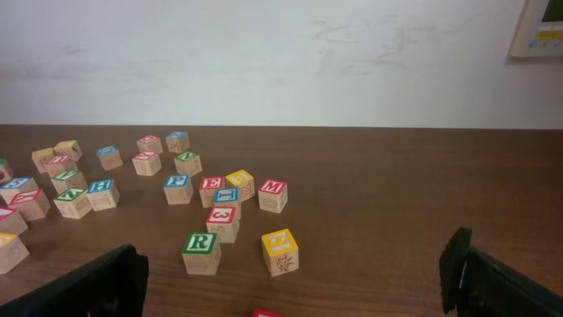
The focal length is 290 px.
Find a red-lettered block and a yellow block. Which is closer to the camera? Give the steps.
Red-lettered block: at (30, 202), depth ≈ 38.0 cm
Yellow block: at (280, 243), depth ≈ 29.2 cm
Compare the depths: 29.2 < 38.0
Answer: yellow block
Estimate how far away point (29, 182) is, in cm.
42.4
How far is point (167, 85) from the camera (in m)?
0.63
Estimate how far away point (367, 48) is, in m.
0.54
